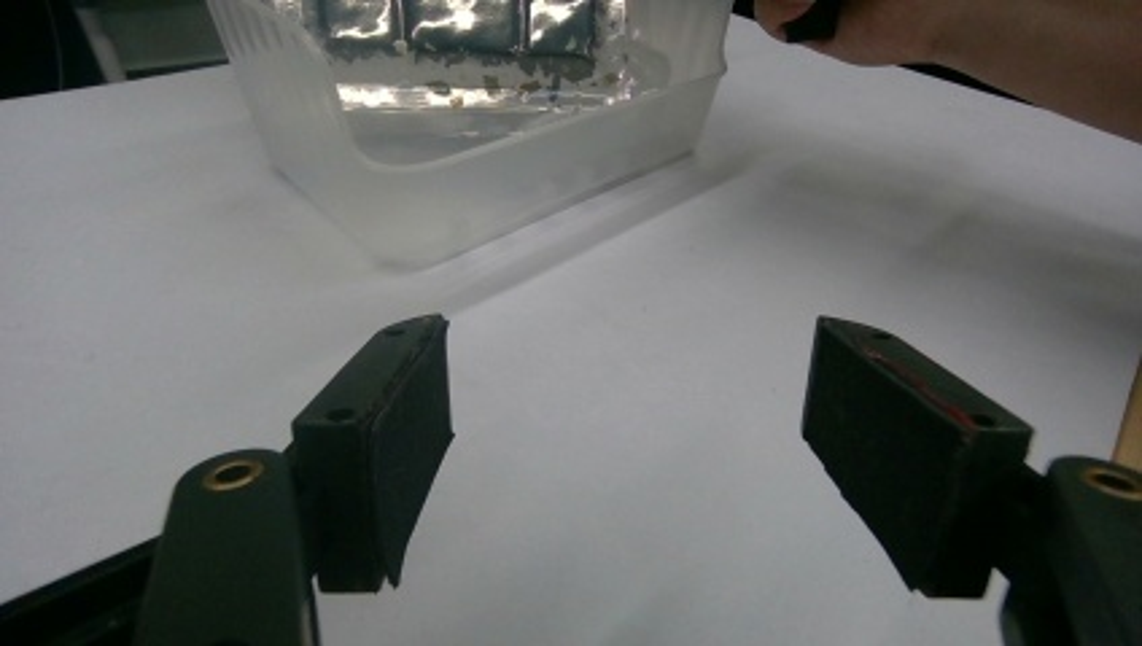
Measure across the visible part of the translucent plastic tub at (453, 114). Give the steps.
True size ~ 22.9 cm
Edges: (259, 133), (698, 133)
Size in pixels = 698 - 259 = 439 px
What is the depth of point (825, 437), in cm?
9.7
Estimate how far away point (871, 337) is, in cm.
9.3
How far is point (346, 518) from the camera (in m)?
0.07
